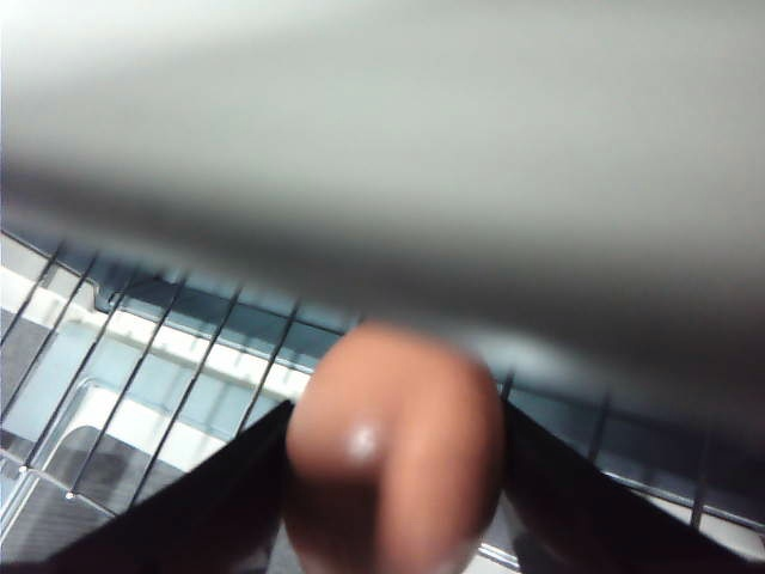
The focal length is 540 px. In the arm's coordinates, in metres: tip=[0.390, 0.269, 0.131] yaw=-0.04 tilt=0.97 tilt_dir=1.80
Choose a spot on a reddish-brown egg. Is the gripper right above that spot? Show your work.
Reddish-brown egg: pixel (395, 435)
Spot straight below the gripper: (396, 414)
Error right in the image ≈ 0.012 m
Error up in the image ≈ -0.015 m
Image right, in the arm's axes = (cos(yaw), sin(yaw)) = (cos(-0.04), sin(-0.04)) = (0.999, -0.040)
Image up, in the arm's axes = (-sin(yaw), cos(yaw)) = (0.040, 0.999)
Move = error right · image right + error up · image up = 0.012 · (0.999, -0.040) + (-0.015) · (0.040, 0.999) = (0.011, -0.015) m
Goal = tip + move = (0.390, 0.269) + (0.011, -0.015) = (0.401, 0.254) m
Distance to move = √(0.011² + (-0.015)²) = 0.019 m
Lined up (within 0.02 m)? 0.019 < 0.02, so yes
